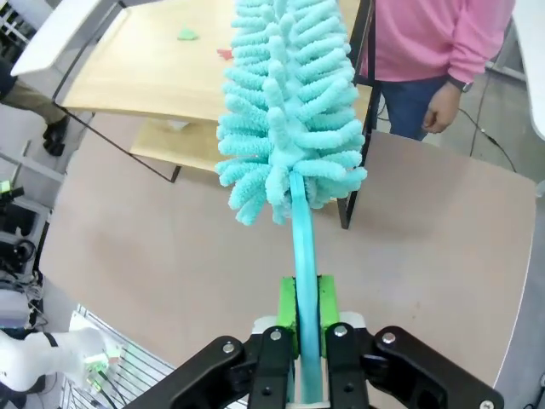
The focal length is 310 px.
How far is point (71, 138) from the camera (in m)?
2.029
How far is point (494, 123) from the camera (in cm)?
127.4
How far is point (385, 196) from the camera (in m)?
0.543
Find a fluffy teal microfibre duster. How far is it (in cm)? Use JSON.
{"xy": [290, 91], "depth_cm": 14.7}
